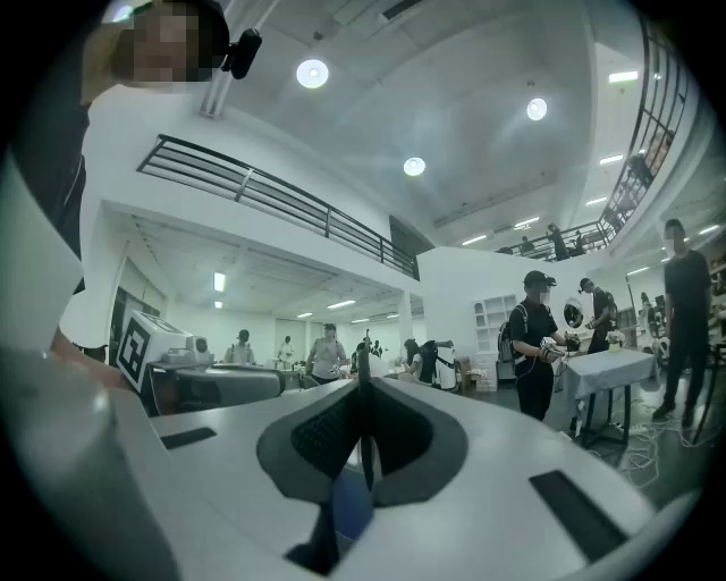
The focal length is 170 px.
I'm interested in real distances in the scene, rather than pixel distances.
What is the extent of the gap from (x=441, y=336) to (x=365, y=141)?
586.8cm

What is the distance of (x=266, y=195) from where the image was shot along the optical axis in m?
2.463

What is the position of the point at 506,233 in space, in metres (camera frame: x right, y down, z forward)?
(7.702, -3.341, 7.519)

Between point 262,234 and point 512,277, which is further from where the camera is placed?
point 512,277

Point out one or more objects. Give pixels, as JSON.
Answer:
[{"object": "tea bag", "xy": [353, 505]}]

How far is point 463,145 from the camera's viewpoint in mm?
3989

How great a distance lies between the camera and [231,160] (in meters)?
2.046

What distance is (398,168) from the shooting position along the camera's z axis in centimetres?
477.0

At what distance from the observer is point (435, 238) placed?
7906 mm

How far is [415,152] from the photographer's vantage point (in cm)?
423.4

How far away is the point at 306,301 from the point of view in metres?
5.404

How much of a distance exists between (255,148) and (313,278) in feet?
10.131

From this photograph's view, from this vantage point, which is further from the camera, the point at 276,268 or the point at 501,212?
the point at 501,212

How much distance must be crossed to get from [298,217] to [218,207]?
137.3 cm

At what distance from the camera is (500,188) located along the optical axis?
17.404 ft

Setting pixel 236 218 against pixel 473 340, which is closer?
pixel 236 218

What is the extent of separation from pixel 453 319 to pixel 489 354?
4.416 ft

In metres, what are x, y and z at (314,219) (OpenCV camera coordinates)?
(-1.000, -1.506, 3.225)
